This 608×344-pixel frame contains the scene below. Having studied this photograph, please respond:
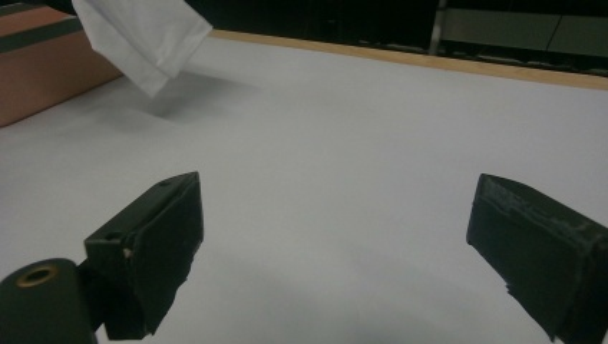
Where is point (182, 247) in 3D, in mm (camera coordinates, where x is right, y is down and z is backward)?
(-30, 19, -78)

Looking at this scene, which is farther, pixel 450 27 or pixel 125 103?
pixel 450 27

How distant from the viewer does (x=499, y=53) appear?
155.3 centimetres

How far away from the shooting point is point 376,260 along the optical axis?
0.196m

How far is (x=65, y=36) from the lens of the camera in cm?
37.7

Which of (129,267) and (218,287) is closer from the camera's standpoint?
(129,267)

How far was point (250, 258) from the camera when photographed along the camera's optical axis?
0.666ft

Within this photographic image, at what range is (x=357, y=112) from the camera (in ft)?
1.106

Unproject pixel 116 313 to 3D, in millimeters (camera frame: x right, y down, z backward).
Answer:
(-37, 28, -61)

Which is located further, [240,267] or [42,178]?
[42,178]

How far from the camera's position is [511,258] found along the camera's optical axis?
0.241ft

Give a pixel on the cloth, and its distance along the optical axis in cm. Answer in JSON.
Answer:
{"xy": [144, 36], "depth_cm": 30.5}

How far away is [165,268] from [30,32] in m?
0.431

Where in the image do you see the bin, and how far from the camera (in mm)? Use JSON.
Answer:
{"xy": [43, 79], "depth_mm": 374}

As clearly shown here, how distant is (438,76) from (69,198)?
417 millimetres

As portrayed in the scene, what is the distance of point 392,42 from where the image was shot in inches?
84.68

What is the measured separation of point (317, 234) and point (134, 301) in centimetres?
16.2

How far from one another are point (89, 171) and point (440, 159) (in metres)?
0.316

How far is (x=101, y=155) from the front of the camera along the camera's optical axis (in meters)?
0.304
